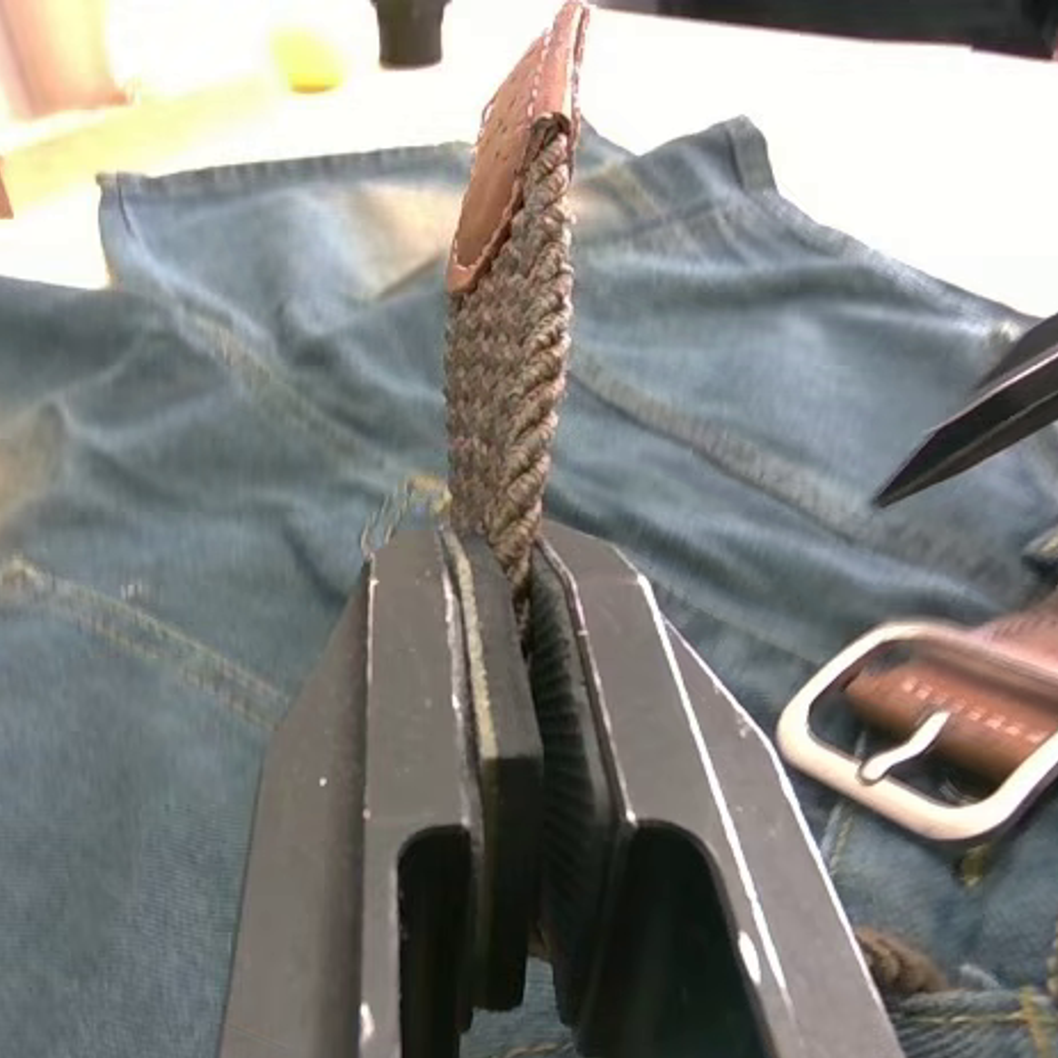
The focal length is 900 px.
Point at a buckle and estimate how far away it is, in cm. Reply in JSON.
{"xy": [862, 778], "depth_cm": 16.3}
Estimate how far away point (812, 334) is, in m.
0.32
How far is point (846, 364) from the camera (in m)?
0.30
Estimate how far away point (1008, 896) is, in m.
0.15
